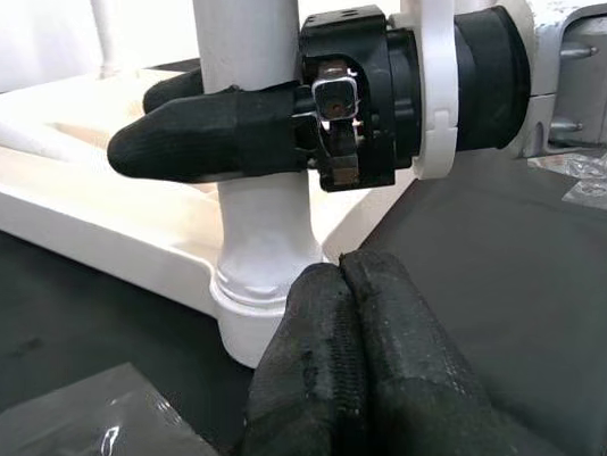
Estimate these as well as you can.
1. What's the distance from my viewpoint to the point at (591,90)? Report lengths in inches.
Approximately 5.5 in.
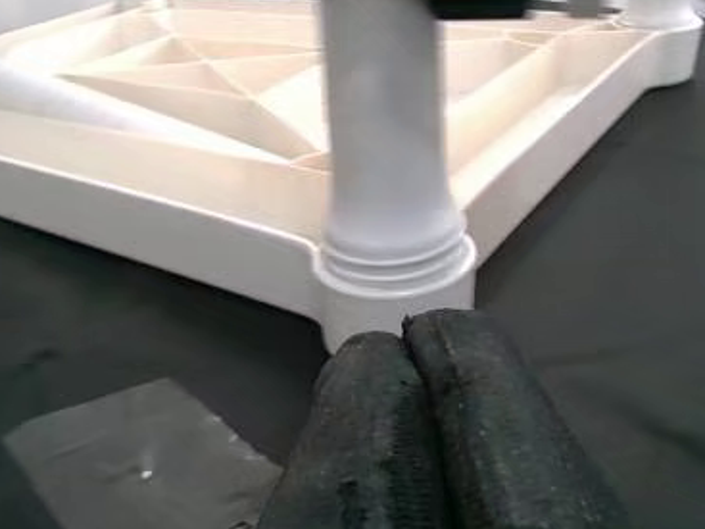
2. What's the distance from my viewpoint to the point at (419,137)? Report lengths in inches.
Approximately 9.5 in.
